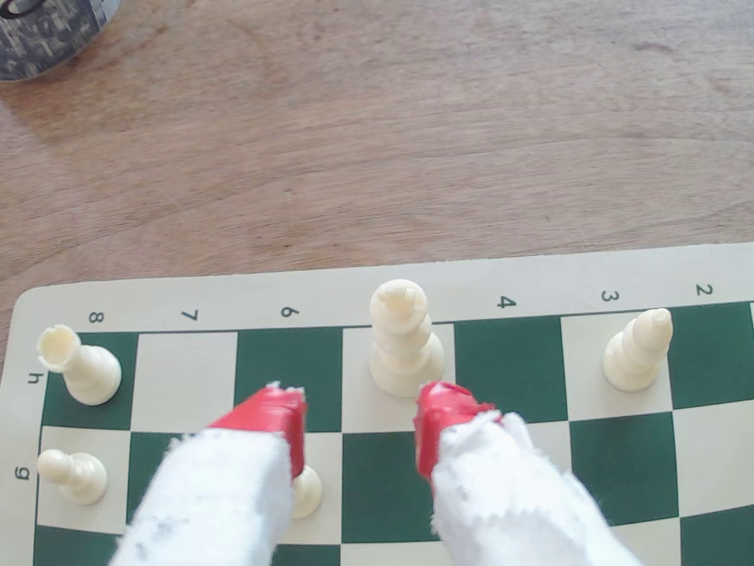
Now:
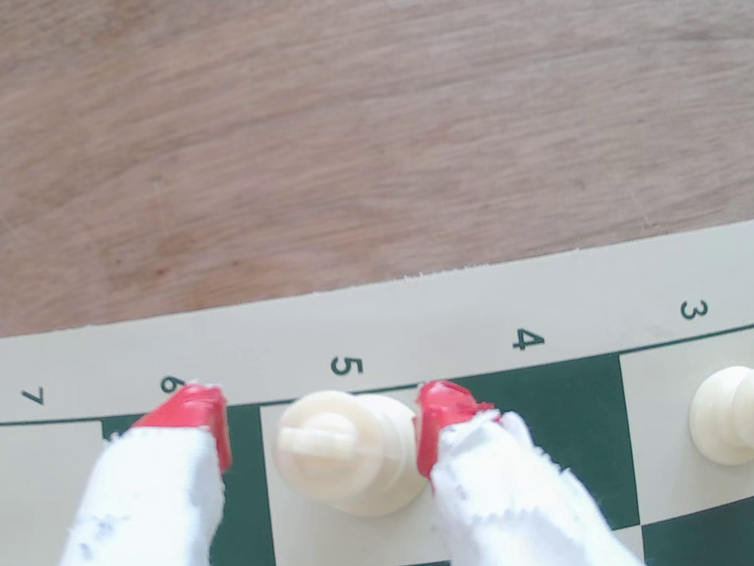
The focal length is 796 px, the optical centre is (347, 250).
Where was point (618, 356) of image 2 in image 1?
[559, 317]
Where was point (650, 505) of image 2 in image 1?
[574, 409]
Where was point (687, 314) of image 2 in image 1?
[605, 298]
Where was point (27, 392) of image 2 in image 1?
[186, 312]
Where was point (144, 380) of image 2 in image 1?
[270, 308]
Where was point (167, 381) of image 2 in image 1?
[285, 310]
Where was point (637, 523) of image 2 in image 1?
[565, 419]
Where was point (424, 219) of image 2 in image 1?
[452, 230]
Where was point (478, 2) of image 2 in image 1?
[498, 105]
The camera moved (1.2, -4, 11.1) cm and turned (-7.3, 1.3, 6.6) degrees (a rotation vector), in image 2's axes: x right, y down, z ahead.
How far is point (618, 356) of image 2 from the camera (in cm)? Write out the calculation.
Same point in image 1: (559, 317)
Lens distortion: too large to triangulate
Depth by eye ~ 15.3 cm
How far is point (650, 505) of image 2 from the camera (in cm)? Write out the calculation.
Same point in image 1: (574, 409)
Lens distortion: too large to triangulate
Depth by eye ~ 14.2 cm
